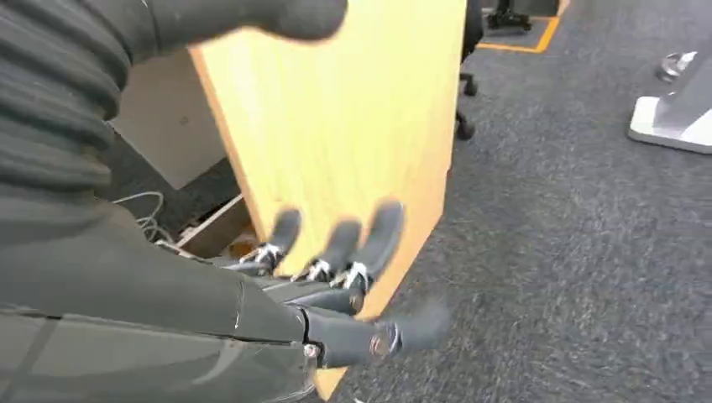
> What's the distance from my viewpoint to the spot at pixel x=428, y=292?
86.4 centimeters
